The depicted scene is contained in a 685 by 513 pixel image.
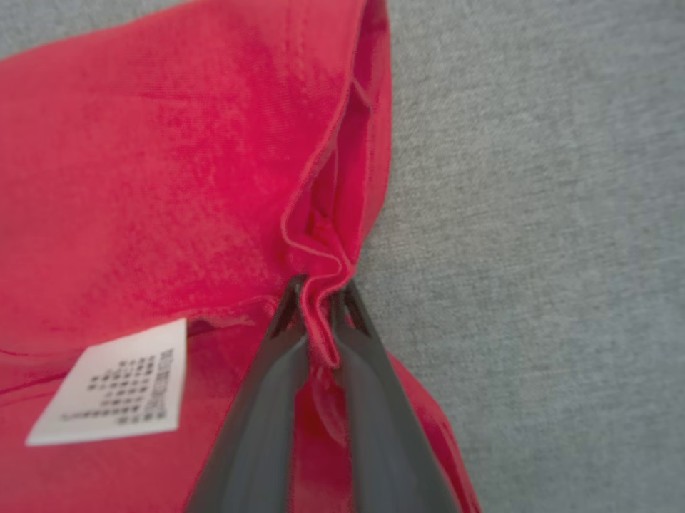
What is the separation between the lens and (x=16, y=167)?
0.079 m

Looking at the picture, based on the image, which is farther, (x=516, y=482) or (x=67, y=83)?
(x=516, y=482)

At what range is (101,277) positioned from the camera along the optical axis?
0.280ft

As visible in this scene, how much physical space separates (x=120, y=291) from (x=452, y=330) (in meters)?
0.088

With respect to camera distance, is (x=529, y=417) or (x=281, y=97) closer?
(x=281, y=97)

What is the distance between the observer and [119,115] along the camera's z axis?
0.268 ft

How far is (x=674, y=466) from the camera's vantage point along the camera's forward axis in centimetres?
10.1

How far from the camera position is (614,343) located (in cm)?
9.6

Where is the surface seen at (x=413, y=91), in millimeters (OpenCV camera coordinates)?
(18, -42, 92)

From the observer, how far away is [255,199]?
0.085 metres

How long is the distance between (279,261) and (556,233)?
70mm

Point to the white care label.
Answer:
[111, 384]

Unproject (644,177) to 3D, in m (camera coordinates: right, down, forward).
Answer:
(0.074, -0.020, 0.092)

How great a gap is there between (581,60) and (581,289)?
2.24 inches

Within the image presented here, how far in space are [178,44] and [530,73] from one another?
8.7 centimetres

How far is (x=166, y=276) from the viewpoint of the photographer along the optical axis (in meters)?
0.087

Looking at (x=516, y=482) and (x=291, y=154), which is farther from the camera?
(x=516, y=482)

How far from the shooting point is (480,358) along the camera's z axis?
0.098 m
